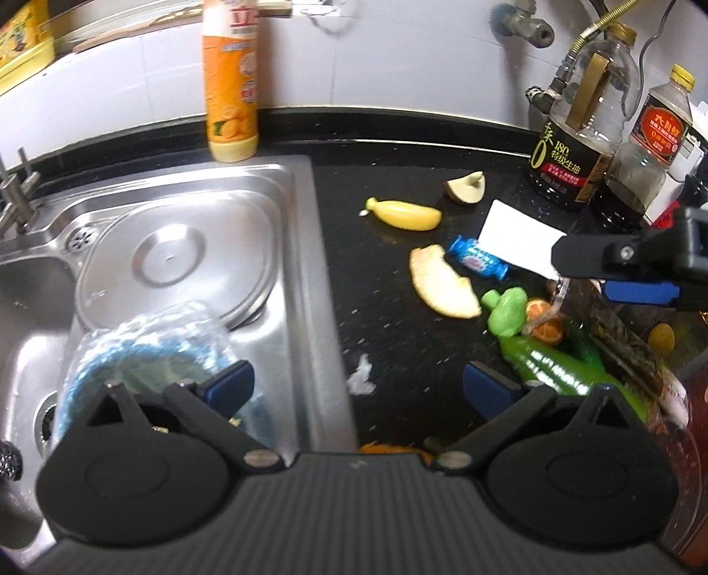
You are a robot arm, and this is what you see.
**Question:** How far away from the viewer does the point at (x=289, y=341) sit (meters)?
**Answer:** ~0.227 meters

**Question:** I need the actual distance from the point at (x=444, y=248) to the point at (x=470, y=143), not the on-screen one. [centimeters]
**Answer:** ~22.5 centimeters

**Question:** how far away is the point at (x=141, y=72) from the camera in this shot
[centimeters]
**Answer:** ~26.0 centimeters

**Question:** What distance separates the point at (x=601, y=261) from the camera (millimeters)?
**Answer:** ~109 millimeters

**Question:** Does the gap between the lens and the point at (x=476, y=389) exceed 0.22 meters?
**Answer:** nope

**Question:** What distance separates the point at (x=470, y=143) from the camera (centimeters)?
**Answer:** ~41.4 centimeters

